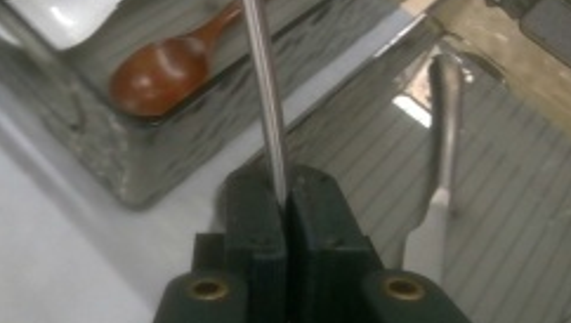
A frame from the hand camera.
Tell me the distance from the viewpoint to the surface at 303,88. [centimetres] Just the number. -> 30.5
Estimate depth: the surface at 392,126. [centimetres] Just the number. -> 30.8
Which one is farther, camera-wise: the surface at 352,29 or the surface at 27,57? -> surface at 352,29
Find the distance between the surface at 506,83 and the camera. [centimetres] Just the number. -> 35.5
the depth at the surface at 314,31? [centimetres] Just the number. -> 25.2
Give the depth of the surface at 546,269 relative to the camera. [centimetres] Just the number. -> 28.9
